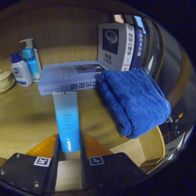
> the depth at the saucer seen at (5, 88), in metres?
0.17 metres.
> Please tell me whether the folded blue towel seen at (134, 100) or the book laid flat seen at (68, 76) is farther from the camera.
The book laid flat.
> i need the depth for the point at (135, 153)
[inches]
9 inches.
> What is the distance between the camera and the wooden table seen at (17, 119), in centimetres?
13 centimetres.
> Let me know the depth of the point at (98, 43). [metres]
0.30 metres.
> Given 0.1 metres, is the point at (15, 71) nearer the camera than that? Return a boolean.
False
